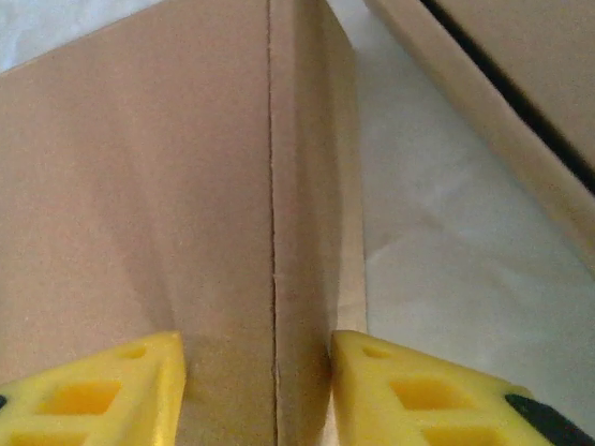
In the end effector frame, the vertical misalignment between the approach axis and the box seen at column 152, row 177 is 3.0 centimetres up.
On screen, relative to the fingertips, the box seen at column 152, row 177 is higher.
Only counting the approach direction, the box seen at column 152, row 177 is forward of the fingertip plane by 2.9 centimetres.
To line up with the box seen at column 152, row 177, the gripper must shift left.
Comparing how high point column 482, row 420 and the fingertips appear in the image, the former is lower.
